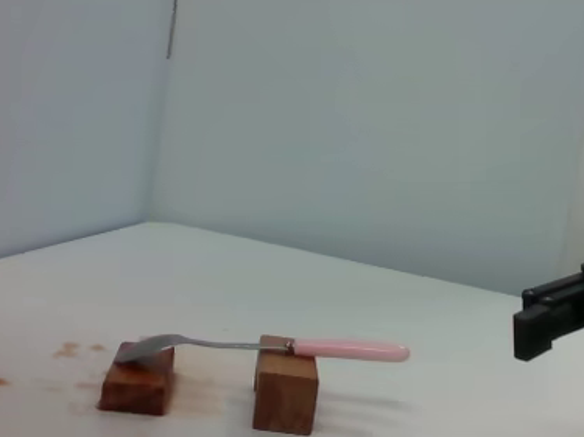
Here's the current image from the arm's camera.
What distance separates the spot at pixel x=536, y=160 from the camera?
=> Around 0.844 m.
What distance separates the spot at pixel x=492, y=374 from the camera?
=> Around 0.607 m.
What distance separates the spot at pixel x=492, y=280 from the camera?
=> Around 0.864 m.
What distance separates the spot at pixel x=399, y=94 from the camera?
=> Around 0.874 m.
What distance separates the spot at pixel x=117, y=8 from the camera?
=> Around 0.821 m.
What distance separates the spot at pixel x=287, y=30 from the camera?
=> Around 0.899 m.
